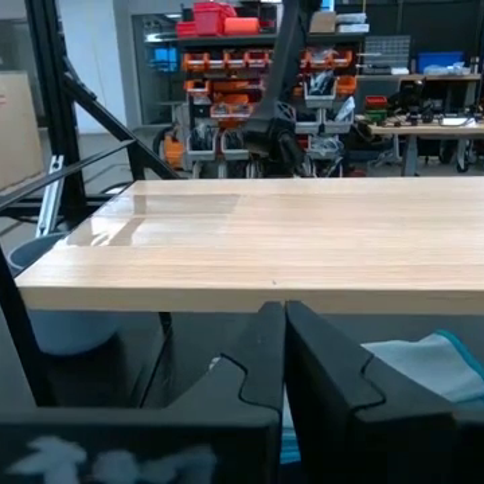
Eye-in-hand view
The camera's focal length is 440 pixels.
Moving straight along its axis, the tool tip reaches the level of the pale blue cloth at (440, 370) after 18.5 cm.
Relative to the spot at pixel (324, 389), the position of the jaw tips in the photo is higher.
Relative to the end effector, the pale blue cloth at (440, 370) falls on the right.
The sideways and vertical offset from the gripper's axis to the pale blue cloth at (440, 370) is 14.7 cm to the right and 15.4 cm down.
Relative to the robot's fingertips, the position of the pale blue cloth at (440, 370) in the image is lower.
